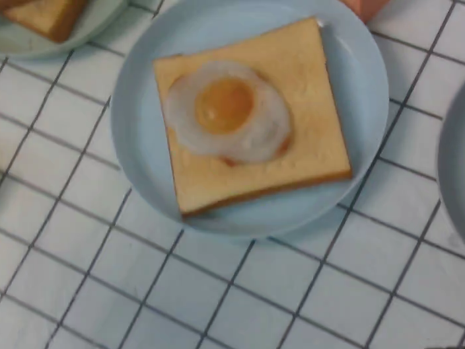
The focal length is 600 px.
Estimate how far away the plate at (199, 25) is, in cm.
41.2
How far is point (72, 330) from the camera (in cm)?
42.0
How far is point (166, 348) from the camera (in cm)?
40.5
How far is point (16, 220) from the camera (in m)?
0.445
